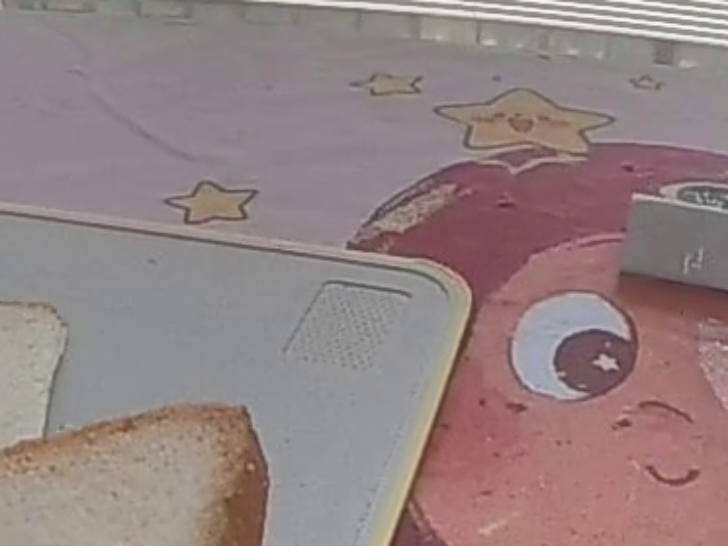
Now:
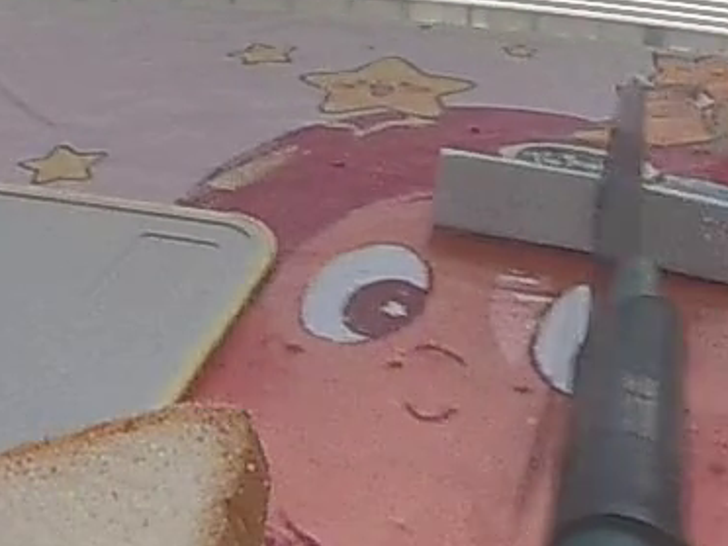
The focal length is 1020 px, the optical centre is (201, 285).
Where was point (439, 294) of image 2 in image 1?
[645, 346]
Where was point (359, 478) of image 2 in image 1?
out of view
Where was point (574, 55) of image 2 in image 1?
[700, 89]
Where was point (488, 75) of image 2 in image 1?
[621, 108]
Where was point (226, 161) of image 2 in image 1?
[385, 201]
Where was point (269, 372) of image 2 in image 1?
[497, 433]
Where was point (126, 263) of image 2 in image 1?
[317, 313]
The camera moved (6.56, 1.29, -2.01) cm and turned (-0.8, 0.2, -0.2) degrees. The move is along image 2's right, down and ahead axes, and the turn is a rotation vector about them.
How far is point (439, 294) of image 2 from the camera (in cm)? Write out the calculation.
In image 1: (645, 346)
Lens distortion: too large to triangulate
Depth ≈ 34.2 cm
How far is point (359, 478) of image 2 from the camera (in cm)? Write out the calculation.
In image 1: out of view, so can't triangulate
Depth ≈ 26.9 cm
